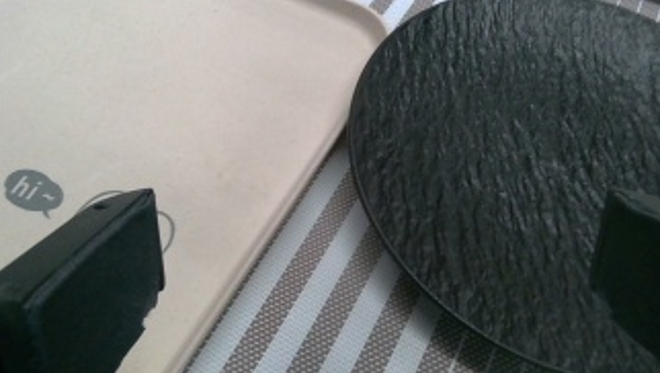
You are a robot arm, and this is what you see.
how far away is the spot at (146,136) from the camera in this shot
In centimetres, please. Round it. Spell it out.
Twenty-three centimetres.
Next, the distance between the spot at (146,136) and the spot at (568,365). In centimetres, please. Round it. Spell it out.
Twenty-one centimetres.
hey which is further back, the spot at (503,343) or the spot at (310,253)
The spot at (310,253).
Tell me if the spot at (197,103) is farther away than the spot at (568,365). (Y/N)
Y.
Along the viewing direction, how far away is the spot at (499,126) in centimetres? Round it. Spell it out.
Twenty-two centimetres.
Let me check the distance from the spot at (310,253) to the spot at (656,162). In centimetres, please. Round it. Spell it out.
Seventeen centimetres.
